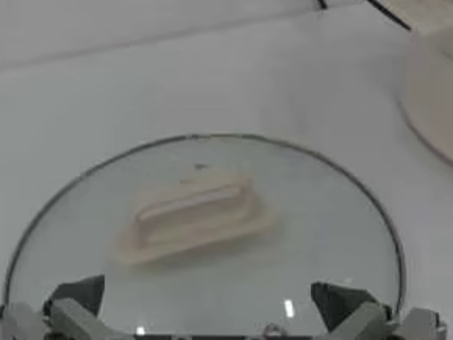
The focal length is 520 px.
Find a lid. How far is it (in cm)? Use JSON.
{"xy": [216, 220], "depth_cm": 35.3}
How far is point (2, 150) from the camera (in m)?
0.522
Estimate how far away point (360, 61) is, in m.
0.562
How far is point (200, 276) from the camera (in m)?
0.352
